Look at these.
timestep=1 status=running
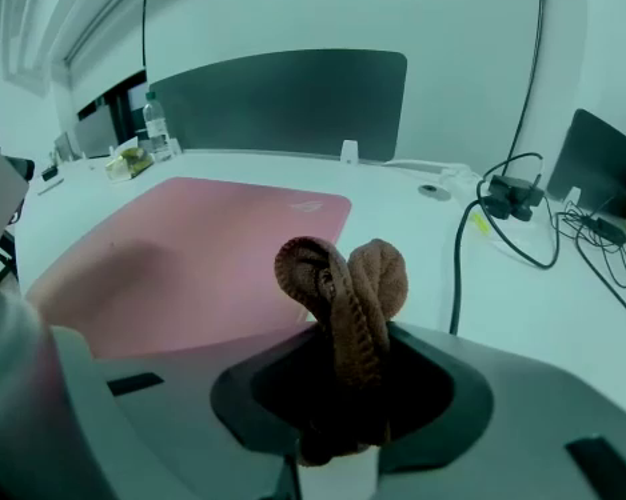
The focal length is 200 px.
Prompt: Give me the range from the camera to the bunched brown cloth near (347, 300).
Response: 9.1 centimetres

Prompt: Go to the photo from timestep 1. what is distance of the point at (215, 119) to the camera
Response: 48.9 centimetres

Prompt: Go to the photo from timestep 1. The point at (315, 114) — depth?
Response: 39.5 centimetres

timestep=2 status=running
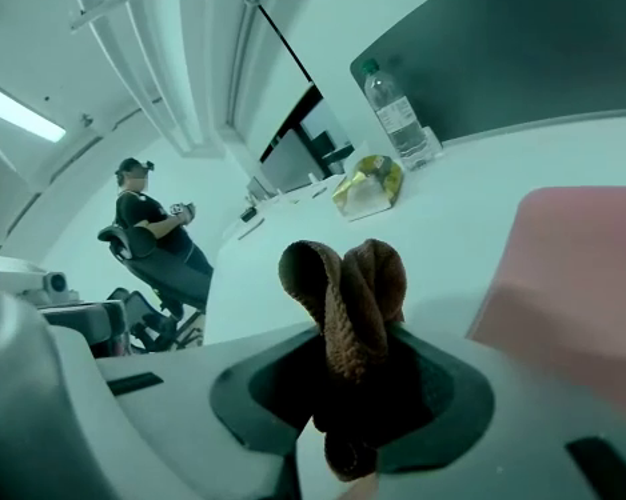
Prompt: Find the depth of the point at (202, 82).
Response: 129.4 centimetres

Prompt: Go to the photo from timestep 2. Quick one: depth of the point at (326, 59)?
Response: 61.6 centimetres

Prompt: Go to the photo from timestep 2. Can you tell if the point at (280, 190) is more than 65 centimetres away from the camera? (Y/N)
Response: Y

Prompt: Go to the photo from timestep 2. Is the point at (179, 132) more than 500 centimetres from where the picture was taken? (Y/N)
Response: N

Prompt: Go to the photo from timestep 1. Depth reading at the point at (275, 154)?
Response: 50.4 centimetres

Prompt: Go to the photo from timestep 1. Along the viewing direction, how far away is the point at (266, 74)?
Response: 36.4 centimetres

